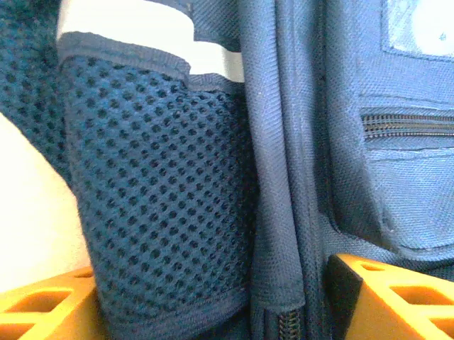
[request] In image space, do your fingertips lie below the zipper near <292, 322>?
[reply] no
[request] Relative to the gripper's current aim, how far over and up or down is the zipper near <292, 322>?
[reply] 1.9cm to the right / 0.4cm down
